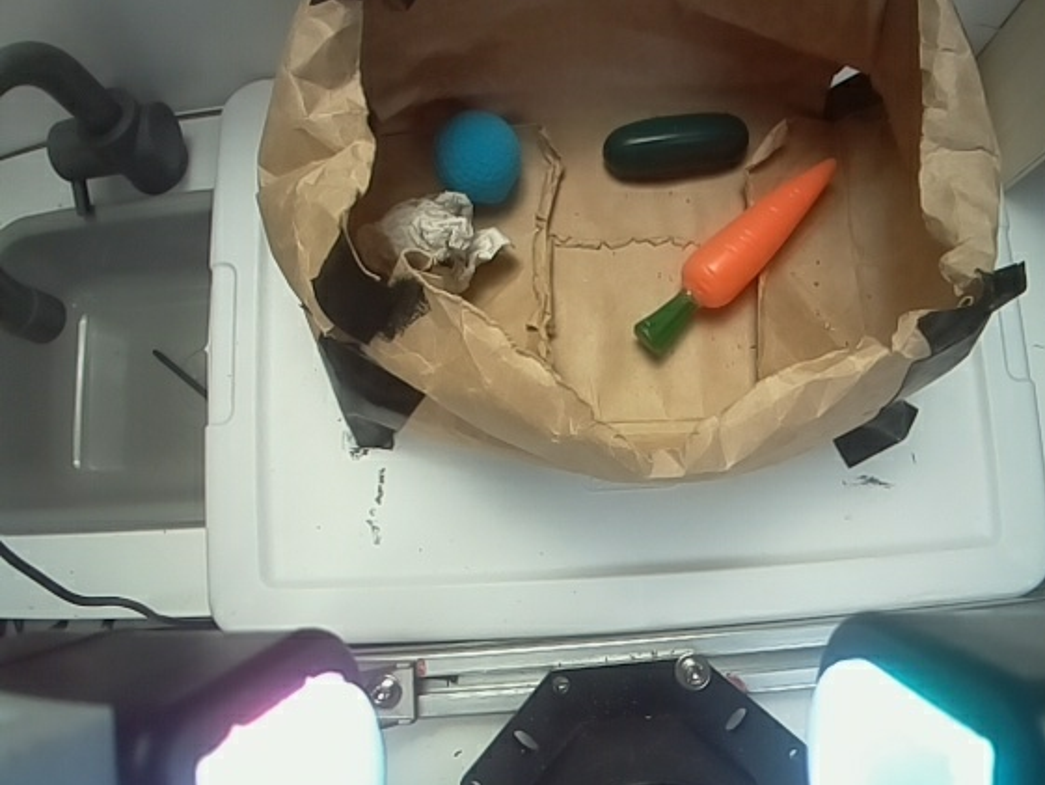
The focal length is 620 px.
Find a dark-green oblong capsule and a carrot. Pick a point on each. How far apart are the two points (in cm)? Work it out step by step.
Dark-green oblong capsule: pixel (675, 146), depth ~ 29.2 cm
Carrot: pixel (744, 250), depth ~ 28.0 cm
Offset across the image ~ 6.2 cm
Depth offset = 29.2 - 28.0 = 1.2 cm
Total distance = sqrt(offset across the image**2 + depth offset**2) = sqrt(6.2**2 + 1.2**2) = 6.3 cm
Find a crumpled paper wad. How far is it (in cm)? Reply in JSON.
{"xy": [431, 234], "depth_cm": 27.4}
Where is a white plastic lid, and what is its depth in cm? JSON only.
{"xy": [615, 539], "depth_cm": 30.1}
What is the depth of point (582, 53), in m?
0.284
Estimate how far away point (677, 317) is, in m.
0.288
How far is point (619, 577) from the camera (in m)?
0.299
